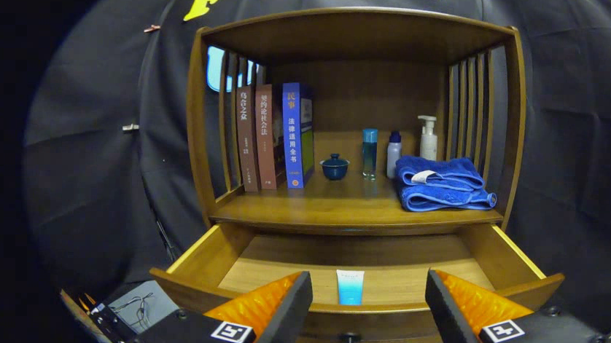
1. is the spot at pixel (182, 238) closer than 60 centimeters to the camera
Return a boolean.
False
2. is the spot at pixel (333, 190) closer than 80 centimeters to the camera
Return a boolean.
True
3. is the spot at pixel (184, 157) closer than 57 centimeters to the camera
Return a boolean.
False
